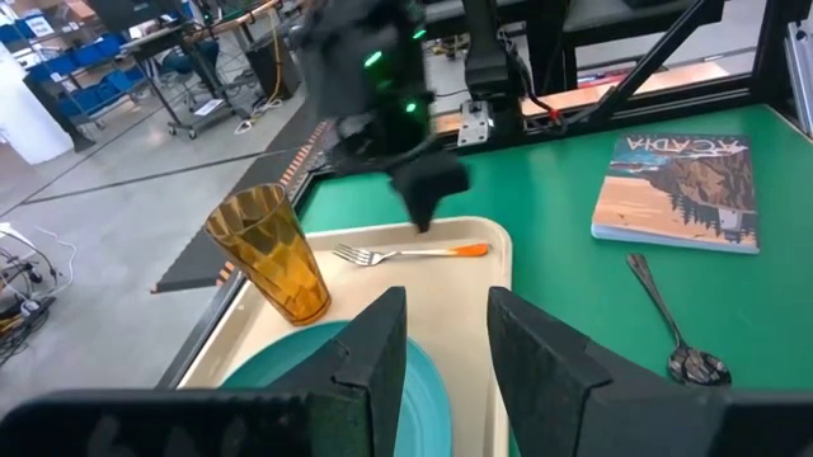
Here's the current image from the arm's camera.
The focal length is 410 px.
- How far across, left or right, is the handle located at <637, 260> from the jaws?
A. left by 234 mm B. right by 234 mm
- B
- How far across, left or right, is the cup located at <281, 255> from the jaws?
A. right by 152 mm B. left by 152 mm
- B
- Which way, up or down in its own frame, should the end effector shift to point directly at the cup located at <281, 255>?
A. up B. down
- B
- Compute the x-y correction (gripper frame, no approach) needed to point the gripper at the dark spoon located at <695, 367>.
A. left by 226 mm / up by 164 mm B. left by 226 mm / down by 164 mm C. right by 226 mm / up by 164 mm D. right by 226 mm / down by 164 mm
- D
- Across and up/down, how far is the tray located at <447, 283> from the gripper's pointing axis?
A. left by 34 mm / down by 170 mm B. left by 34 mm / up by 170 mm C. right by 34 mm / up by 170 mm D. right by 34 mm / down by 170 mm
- D
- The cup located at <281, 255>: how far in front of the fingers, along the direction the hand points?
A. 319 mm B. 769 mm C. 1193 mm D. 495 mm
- A
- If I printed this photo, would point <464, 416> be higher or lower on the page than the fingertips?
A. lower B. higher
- A
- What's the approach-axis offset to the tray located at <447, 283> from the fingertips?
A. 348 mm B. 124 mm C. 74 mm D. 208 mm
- A
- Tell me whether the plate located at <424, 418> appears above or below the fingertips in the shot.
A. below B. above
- A
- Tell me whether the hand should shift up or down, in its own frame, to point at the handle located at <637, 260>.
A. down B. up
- A
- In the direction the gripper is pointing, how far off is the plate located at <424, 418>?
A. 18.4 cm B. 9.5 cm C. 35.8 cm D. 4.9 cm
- A
